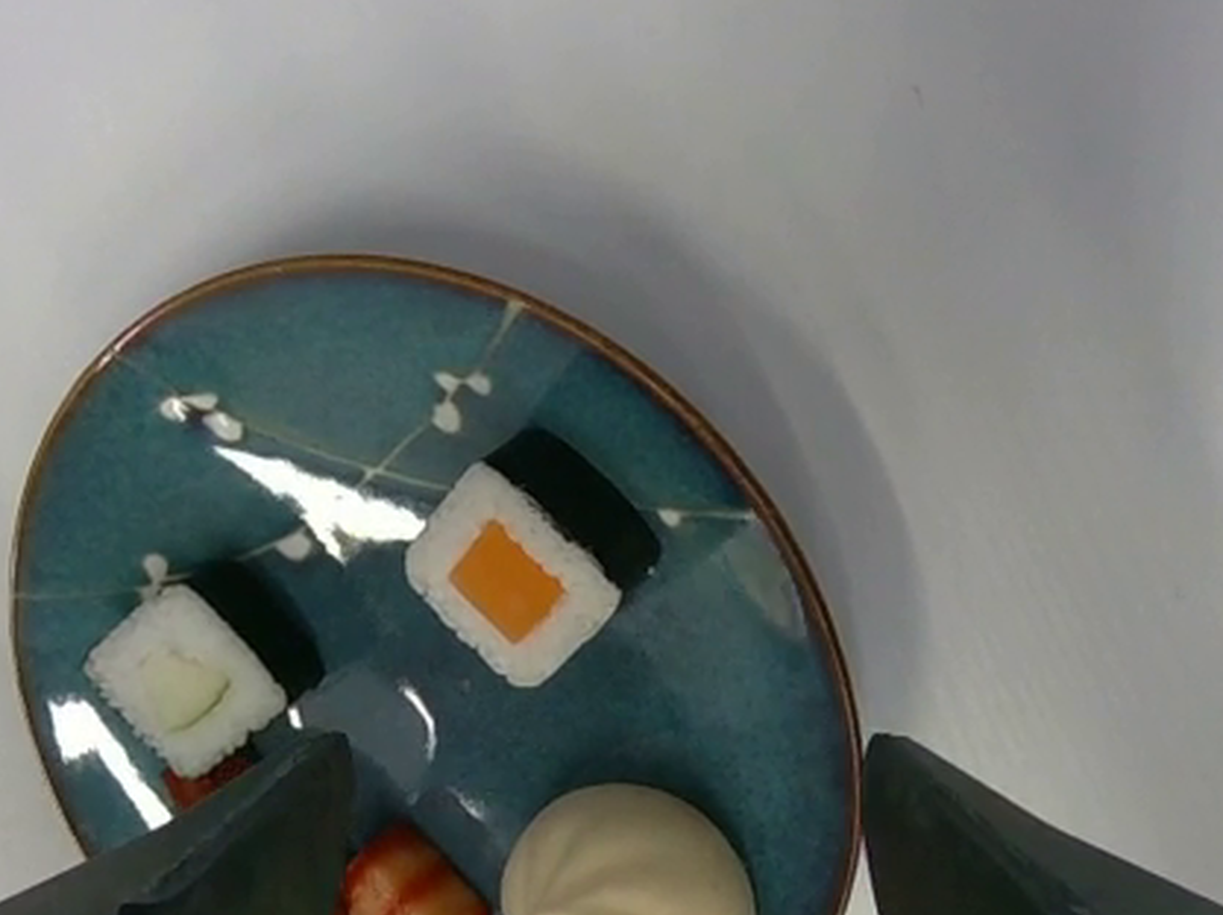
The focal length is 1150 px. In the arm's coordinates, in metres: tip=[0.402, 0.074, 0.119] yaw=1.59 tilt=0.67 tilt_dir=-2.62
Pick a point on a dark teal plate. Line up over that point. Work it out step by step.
Dark teal plate: pixel (283, 423)
Spot straight below the gripper: (759, 595)
Offset right in the picture ≈ -0.111 m
Offset up in the picture ≈ 0.028 m
Picture right, in the arm's axes = (cos(yaw), sin(yaw)) = (cos(1.59), sin(1.59)) = (-0.019, 1.000)
Picture up, in the arm's axes = (-sin(yaw), cos(yaw)) = (-1.000, -0.019)
Move = offset right × picture right + offset up × picture up = -0.111 × (-0.019, 1.000) + 0.028 × (-1.000, -0.019) = (-0.026, -0.112) m
Target = tip + move = (0.402, 0.074) + (-0.026, -0.112) = (0.376, -0.038) m
Distance to move = √((-0.026)² + (-0.112)²) = 0.115 m
Lined up before the move (within 0.02 m)? 0.115 ≥ 0.02, so no
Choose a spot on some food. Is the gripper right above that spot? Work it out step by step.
Food: pixel (626, 895)
Spot straight below the gripper: (759, 595)
Offset right in the picture ≈ -0.021 m
Offset up in the picture ≈ -0.061 m
Picture right, in the arm's axes = (cos(yaw), sin(yaw)) = (cos(1.59), sin(1.59)) = (-0.019, 1.000)
Picture up, in the arm's axes = (-sin(yaw), cos(yaw)) = (-1.000, -0.019)
Move = offset right × picture right + offset up × picture up = -0.021 × (-0.019, 1.000) + (-0.061) × (-1.000, -0.019) = (0.061, -0.020) m
Target = tip + move = (0.402, 0.074) + (0.061, -0.020) = (0.463, 0.054) m
Distance to move = √(0.061² + (-0.020)²) = 0.064 m
Lined up (within 0.02 m)? 0.064 ≥ 0.02, so no
